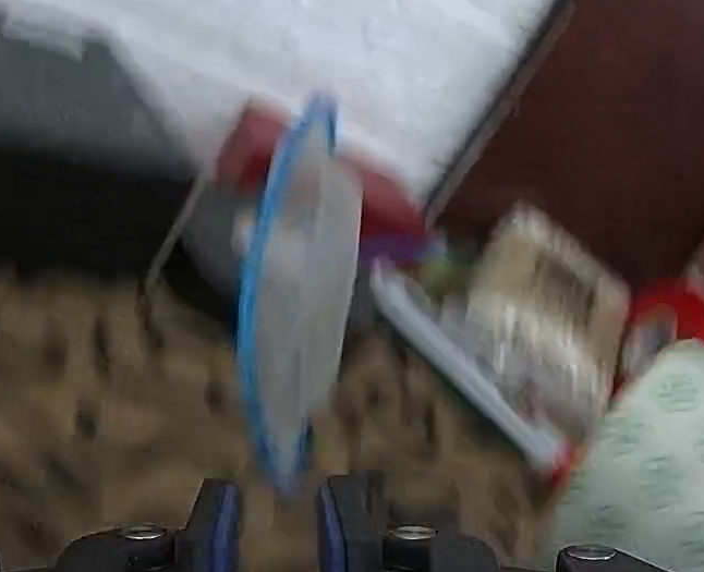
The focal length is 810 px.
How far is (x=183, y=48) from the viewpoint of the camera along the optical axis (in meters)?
0.338

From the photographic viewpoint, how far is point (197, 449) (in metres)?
0.198

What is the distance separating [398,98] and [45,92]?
7.44 inches

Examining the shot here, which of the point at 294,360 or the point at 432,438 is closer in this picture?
the point at 294,360

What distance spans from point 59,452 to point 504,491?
0.147 meters

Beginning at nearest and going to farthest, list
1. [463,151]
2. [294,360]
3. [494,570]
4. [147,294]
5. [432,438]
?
[494,570] → [294,360] → [147,294] → [432,438] → [463,151]

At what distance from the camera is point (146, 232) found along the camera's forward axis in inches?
8.92

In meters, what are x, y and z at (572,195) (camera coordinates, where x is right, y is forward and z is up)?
(0.108, 0.387, 0.044)

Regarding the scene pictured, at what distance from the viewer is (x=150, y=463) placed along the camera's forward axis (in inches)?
7.23

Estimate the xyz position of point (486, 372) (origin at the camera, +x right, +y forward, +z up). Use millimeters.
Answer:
(47, 282, -30)

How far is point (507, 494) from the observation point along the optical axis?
25.8cm

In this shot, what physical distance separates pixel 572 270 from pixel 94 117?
0.233m

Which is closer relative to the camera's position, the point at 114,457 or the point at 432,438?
the point at 114,457

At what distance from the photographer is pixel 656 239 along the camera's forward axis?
406 millimetres

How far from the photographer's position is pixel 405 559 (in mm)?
104

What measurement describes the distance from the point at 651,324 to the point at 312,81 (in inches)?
7.49

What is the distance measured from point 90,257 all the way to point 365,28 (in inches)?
7.15

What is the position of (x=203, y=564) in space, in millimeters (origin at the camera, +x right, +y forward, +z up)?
(-19, 99, -36)

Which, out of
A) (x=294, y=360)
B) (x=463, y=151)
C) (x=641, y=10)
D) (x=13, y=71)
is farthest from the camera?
(x=463, y=151)

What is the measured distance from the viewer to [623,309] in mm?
377

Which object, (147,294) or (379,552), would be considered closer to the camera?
(379,552)

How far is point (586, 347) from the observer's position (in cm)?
34.4

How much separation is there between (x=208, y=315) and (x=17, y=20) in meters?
0.118
